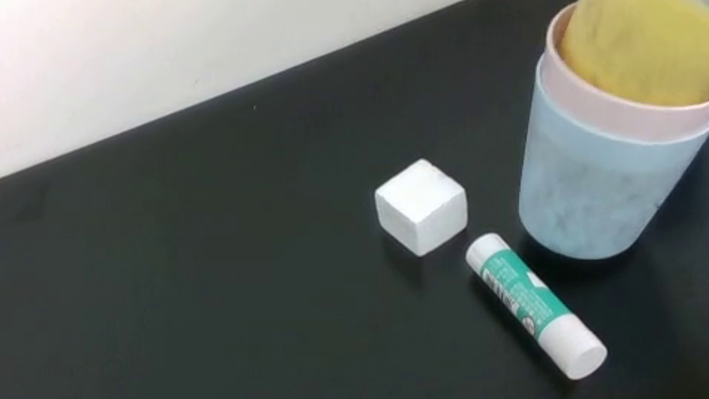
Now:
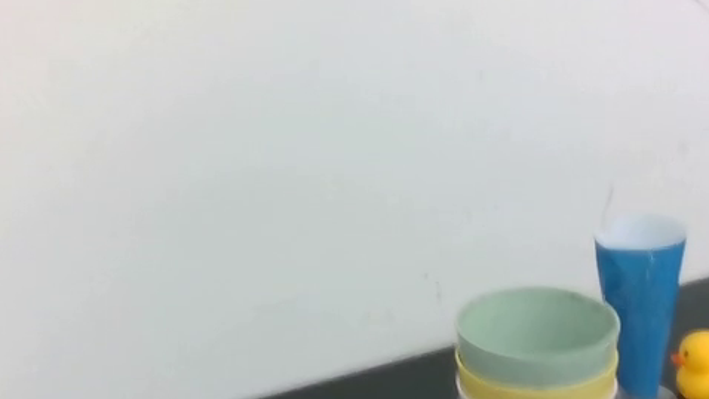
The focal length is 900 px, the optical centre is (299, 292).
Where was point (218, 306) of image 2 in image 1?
out of view
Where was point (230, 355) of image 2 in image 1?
[217, 35]
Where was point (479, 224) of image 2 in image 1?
out of view
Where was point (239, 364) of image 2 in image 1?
[228, 44]
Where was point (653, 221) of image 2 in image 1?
out of view
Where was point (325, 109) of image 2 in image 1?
out of view
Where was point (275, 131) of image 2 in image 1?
out of view
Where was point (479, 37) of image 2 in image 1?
out of view
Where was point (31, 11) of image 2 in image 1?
out of view
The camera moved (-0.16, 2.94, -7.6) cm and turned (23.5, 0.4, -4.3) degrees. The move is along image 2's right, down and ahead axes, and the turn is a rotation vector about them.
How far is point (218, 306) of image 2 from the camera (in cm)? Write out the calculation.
Match in image 1: out of view, so can't triangulate
Estimated depth ≈ 66.8 cm
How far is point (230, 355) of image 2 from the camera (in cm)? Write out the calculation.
Match in image 1: (217, 35)
Lens distortion: small
Corrected for the turn = (217, 35) rotated by (-23.5, -0.4, 4.3) degrees = (218, 406)
Shift in y = 406 − 355 = 51 px
Pixels from centre = 406 − 292 = 114 px
Depth = (focal length × move down − pixels from centre × move ahead) ÷ shift = (900 × 2.94 − 114 × (-7.6)) ÷ 51 = (2646 − (-866.4)) ÷ 51 = 3512.4 ÷ 51 = 68.9 cm
